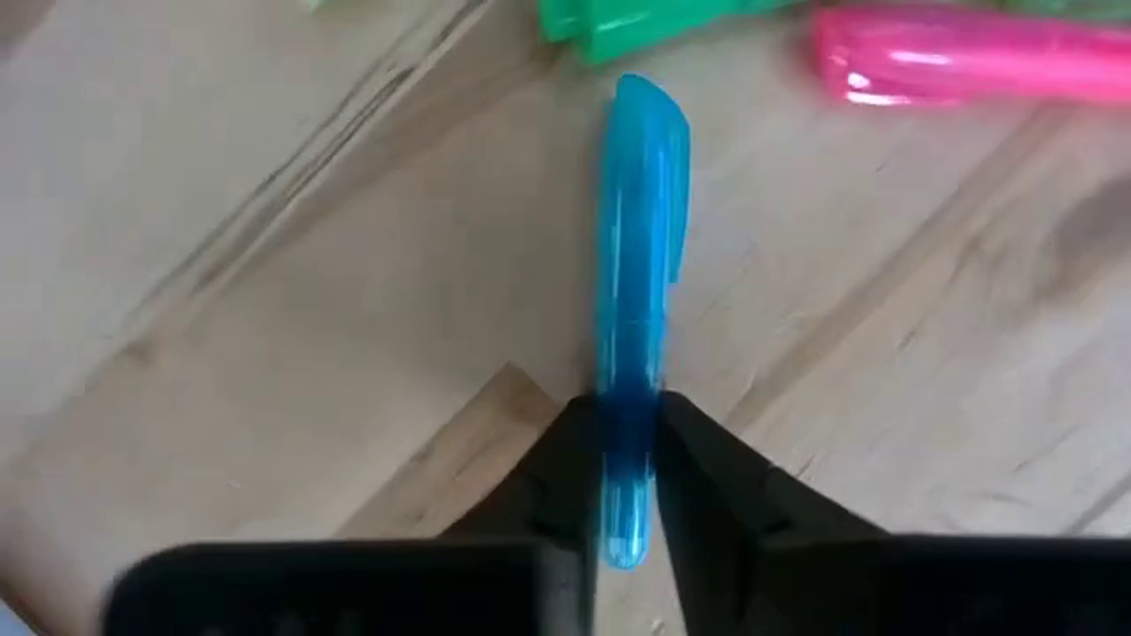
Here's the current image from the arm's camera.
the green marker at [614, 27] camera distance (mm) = 74
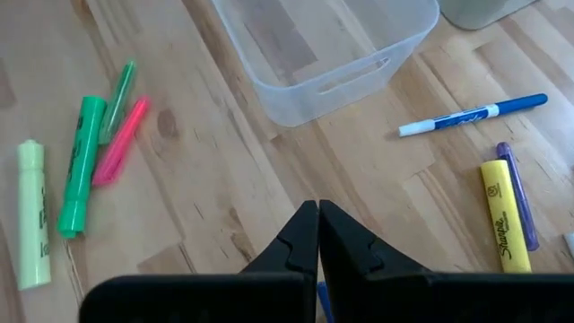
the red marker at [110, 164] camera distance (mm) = 244
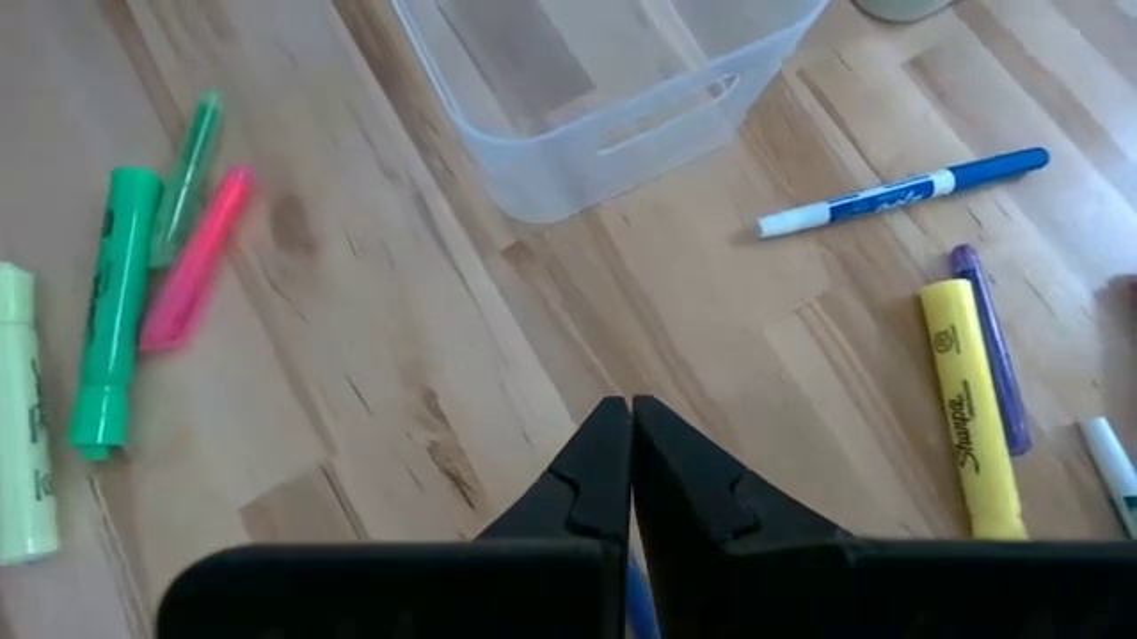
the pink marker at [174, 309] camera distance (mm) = 236
